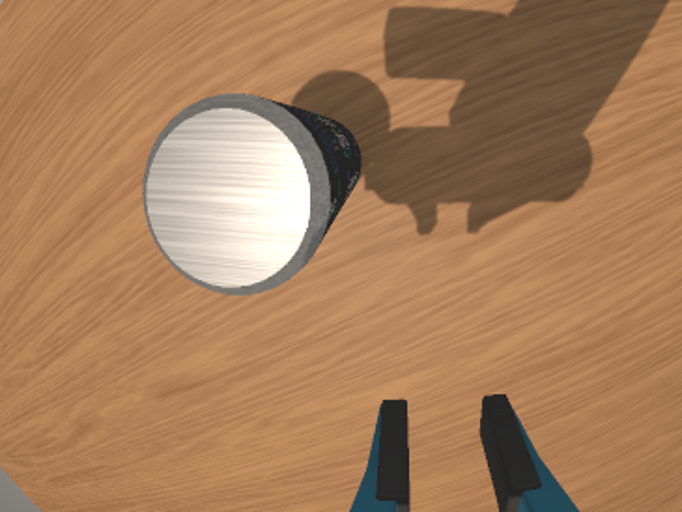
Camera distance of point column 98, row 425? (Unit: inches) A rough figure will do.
About 12 in from the camera.
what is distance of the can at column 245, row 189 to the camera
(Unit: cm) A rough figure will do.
Depth: 9 cm.
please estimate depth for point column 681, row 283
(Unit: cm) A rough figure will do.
Depth: 21 cm.
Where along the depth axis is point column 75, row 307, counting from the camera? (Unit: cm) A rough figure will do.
Depth: 27 cm.
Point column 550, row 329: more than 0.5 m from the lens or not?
no
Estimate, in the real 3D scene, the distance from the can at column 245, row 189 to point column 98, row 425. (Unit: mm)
That's roughly 356 mm.
